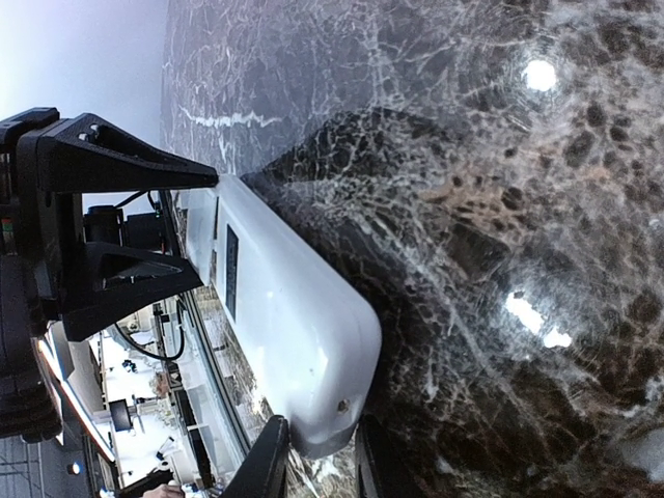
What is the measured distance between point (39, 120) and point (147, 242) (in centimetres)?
41.1

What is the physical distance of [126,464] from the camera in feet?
8.928

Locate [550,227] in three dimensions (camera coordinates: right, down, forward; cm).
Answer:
(3.5, -0.3, 4.7)

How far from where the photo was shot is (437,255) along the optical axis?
0.225 feet

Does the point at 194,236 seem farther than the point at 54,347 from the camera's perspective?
No

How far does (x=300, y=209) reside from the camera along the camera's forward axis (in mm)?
119

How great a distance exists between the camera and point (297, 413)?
3.29 inches

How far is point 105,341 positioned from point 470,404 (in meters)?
4.417

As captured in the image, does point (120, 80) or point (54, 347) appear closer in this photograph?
point (120, 80)

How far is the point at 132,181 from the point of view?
0.124 meters

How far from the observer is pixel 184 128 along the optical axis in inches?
12.75

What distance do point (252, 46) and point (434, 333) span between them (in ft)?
0.461

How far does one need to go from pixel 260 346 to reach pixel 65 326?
101 millimetres

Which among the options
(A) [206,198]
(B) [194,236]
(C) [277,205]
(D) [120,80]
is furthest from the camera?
(D) [120,80]

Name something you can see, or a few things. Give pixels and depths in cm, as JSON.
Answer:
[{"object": "table", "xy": [498, 187], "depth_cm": 5.4}]

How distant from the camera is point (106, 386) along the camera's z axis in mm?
3250

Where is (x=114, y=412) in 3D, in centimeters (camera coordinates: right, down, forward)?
(-200.6, 156.9, 279.1)

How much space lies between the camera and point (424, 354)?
75 mm
